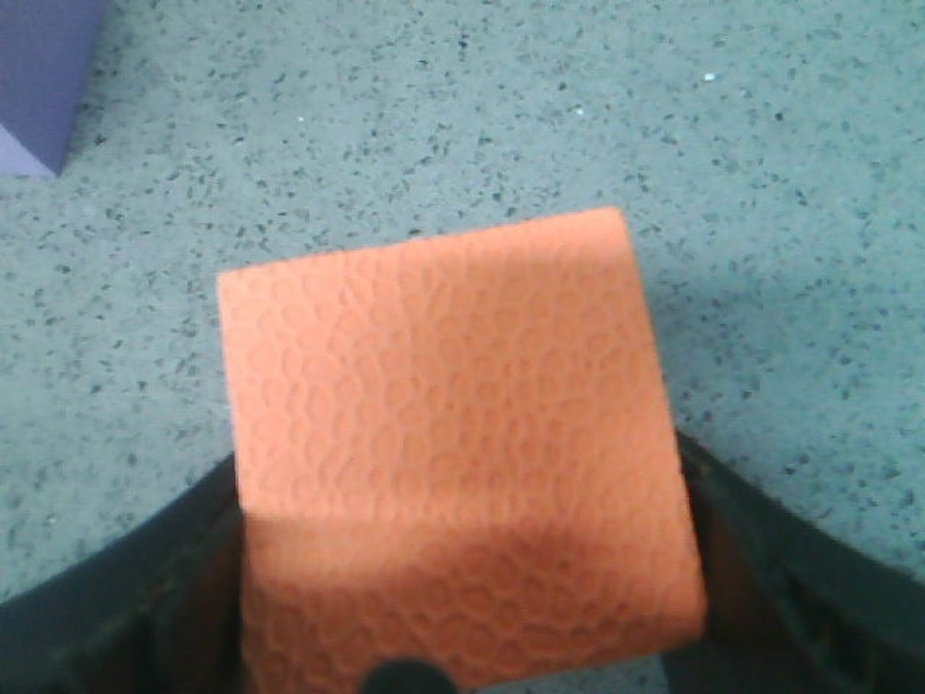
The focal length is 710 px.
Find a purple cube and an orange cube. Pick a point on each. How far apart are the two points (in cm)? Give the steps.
Purple cube: at (44, 74), depth ≈ 17.2 cm
Orange cube: at (455, 450), depth ≈ 9.1 cm
Difference across the image ≈ 12.5 cm
Depth difference = 17.2 - 9.1 = 8.1 cm
Total distance = √(difference across the image² + depth difference²) = √(12.5² + 8.1²) = 14.9 cm
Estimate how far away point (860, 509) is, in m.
0.148
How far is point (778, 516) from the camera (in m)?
0.086
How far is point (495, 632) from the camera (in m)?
0.086
